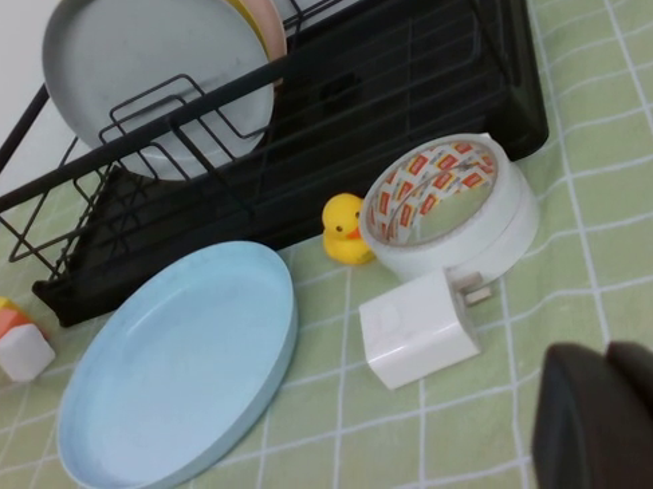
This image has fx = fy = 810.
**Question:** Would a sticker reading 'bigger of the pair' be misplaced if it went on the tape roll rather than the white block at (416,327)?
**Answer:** No.

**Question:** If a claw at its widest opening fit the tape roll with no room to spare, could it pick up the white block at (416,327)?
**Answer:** Yes.

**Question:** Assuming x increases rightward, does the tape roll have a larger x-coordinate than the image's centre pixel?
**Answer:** Yes.

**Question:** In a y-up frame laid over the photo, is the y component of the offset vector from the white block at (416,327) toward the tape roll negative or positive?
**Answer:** Positive.

